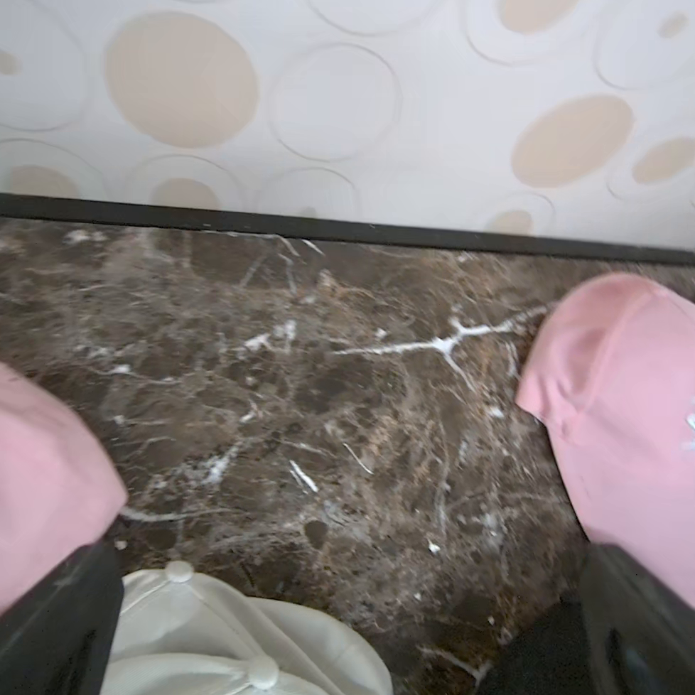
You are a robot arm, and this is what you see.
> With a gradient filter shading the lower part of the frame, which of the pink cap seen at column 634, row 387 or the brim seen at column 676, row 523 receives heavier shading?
the brim
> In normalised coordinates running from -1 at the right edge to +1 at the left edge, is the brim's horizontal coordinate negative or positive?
negative
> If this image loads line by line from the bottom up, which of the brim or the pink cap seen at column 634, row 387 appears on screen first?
the brim
